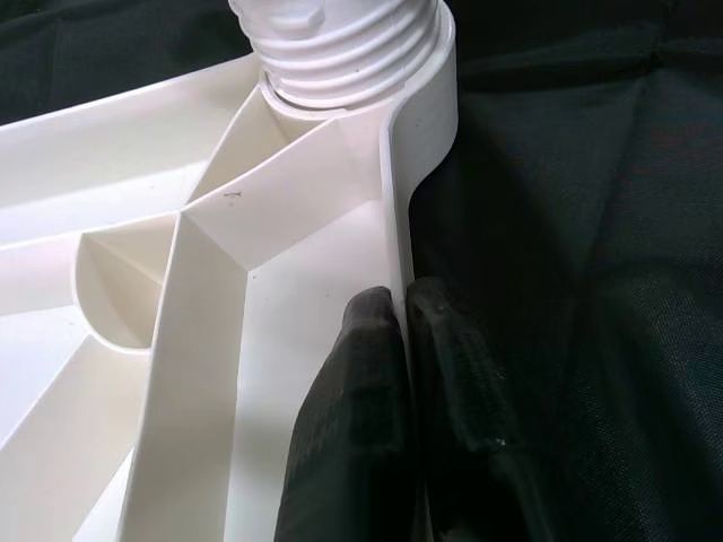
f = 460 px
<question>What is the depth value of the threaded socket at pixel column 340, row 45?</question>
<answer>The depth is 0.122 meters.</answer>
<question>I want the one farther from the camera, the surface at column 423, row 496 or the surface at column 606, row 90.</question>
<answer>The surface at column 606, row 90, it's more distant.</answer>
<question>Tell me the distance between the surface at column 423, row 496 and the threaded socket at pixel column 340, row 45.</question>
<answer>roughly 0.109 meters</answer>
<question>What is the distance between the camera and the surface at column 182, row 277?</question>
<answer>The surface at column 182, row 277 sits about 0.136 meters away.</answer>
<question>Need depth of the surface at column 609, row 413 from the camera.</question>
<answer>0.106 meters, roughly.</answer>
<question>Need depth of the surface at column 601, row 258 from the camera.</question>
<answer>It's about 0.126 meters away.</answer>
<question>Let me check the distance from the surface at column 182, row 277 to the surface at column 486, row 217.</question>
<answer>Close to 0.095 meters.</answer>
